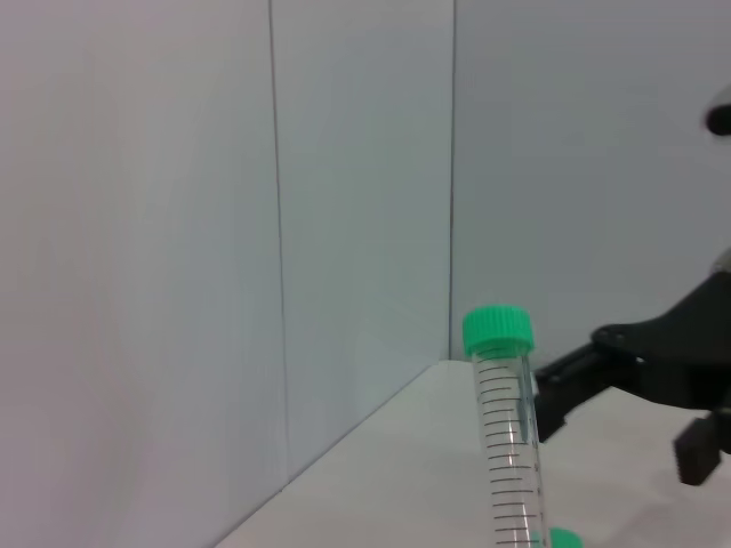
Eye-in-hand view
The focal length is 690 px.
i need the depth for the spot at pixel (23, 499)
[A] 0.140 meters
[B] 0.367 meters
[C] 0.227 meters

B

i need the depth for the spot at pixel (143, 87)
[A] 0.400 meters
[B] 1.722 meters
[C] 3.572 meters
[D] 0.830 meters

A

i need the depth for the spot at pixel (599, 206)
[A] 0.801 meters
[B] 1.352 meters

A

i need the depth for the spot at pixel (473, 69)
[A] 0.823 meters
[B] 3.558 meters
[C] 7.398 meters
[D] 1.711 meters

A

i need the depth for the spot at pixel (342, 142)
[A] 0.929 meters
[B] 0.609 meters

B

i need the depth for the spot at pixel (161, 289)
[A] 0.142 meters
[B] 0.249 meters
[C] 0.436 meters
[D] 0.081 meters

C

